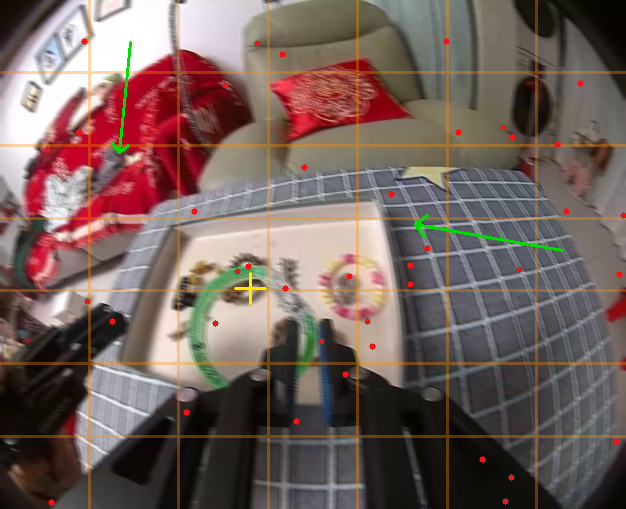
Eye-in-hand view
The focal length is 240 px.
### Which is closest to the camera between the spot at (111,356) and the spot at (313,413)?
the spot at (313,413)

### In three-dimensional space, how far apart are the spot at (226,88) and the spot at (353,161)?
roughly 1.057 metres

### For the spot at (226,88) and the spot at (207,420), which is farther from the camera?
the spot at (226,88)

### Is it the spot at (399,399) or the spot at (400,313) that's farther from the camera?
the spot at (400,313)

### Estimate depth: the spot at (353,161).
roughly 0.539 metres

